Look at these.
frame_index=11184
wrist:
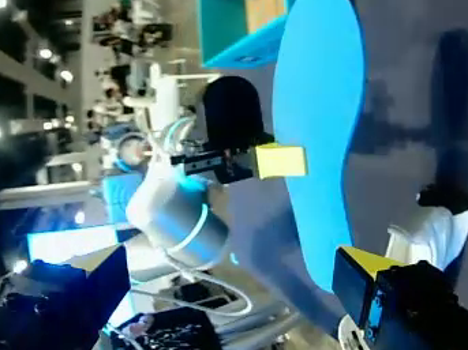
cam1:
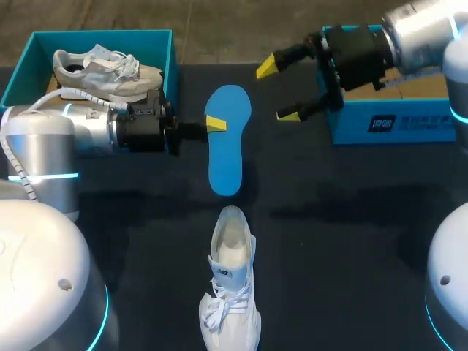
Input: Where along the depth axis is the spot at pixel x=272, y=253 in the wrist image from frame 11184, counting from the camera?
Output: about 0.791 m
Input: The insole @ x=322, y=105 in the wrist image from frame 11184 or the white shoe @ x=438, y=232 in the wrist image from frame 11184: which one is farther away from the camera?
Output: the white shoe
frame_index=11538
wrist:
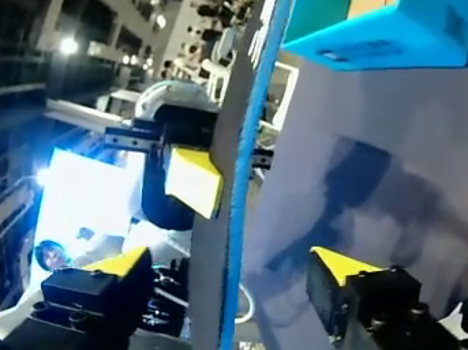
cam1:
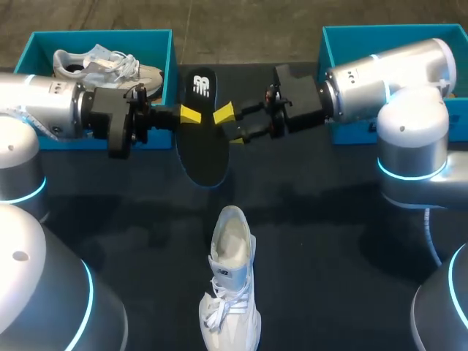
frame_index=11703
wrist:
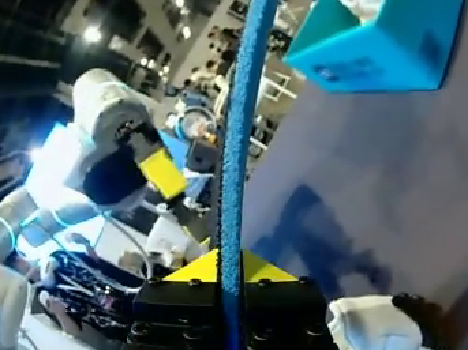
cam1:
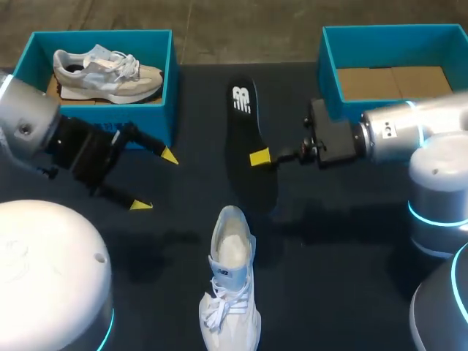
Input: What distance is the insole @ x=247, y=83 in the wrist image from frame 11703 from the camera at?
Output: about 0.079 m
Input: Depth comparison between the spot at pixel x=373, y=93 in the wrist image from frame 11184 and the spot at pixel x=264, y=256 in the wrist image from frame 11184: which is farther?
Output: the spot at pixel x=264, y=256 in the wrist image from frame 11184
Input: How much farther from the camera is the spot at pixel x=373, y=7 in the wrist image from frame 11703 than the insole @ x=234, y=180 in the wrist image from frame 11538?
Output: 0.349 m
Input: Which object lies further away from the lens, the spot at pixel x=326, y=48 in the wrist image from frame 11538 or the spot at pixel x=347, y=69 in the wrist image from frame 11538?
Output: the spot at pixel x=347, y=69 in the wrist image from frame 11538
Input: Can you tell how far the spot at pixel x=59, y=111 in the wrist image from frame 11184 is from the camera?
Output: about 5.784 m
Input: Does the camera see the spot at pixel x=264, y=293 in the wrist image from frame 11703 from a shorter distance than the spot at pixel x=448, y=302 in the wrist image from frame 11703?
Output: yes
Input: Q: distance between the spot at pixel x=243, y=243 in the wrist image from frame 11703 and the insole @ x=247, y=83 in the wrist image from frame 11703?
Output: about 0.681 m
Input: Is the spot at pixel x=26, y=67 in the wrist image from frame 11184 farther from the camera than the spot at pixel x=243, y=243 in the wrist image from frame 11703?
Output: yes
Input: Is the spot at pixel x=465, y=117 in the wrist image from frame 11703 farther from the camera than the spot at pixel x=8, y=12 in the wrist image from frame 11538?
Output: no
